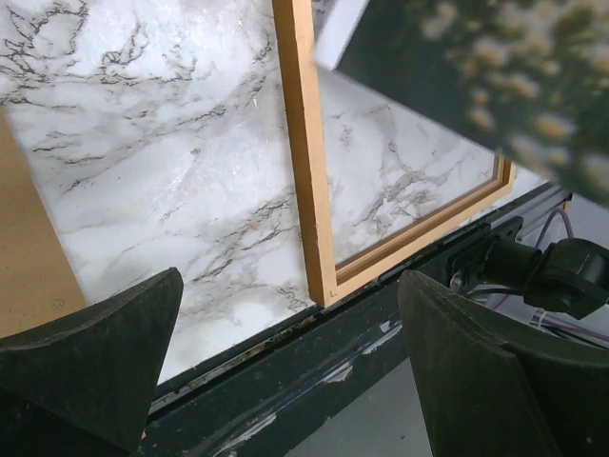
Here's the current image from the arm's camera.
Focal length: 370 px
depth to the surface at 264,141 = 25.3 centimeters
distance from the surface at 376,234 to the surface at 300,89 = 16.9 centimeters
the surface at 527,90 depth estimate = 21.3 centimeters
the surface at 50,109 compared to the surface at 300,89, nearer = the surface at 50,109
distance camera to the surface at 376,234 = 36.0 centimeters
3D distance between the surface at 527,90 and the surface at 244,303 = 23.1 centimeters
